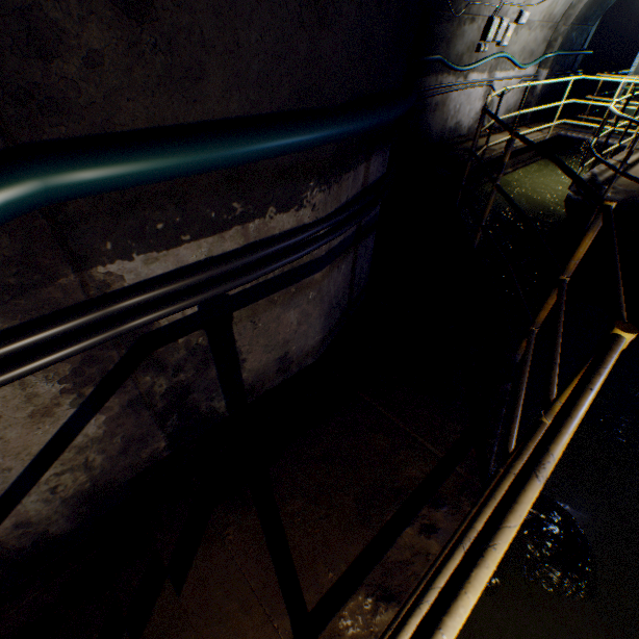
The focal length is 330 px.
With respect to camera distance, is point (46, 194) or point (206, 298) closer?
point (46, 194)

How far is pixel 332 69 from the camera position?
1397 mm

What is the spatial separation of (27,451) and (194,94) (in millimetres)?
1558

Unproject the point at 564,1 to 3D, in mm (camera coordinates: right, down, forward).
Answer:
(6037, -7842, 8354)

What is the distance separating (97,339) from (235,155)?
2.77ft

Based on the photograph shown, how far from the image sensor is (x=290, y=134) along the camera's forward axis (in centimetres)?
129

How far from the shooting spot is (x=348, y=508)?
1799mm

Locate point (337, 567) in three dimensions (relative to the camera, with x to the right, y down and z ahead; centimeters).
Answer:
(9, 120, 159)

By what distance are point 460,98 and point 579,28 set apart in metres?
5.72

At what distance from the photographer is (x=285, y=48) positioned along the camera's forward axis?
1.22 m

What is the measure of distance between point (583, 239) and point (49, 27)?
2.63 m

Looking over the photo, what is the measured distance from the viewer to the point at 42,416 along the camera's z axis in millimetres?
1357

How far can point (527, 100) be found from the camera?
1005 centimetres

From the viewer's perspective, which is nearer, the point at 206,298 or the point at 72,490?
the point at 206,298

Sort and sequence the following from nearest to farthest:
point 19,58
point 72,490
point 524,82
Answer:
point 19,58 → point 72,490 → point 524,82

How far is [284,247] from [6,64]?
1.07 m

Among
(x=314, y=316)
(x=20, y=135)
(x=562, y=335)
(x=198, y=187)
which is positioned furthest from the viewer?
(x=562, y=335)

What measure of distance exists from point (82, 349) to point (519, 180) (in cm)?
1085

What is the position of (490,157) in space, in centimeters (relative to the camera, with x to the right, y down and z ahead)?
(376, -356, 739)

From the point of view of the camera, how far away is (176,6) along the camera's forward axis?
0.95 metres

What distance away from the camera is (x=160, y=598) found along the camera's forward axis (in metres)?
1.61

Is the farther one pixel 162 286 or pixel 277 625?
pixel 277 625

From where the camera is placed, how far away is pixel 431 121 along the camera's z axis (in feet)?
24.7
